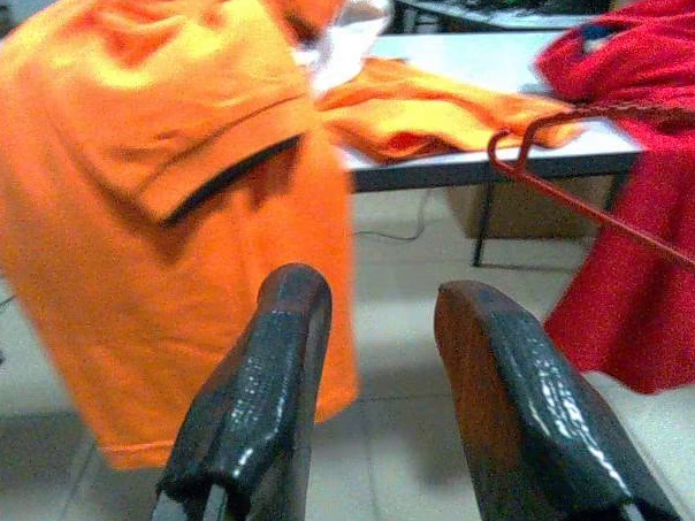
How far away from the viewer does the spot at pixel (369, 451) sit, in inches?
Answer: 37.1 in
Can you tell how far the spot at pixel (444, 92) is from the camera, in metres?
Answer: 0.405 m
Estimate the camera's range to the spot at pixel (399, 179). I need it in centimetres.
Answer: 36.3 cm
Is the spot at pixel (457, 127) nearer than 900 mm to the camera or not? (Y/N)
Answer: Y
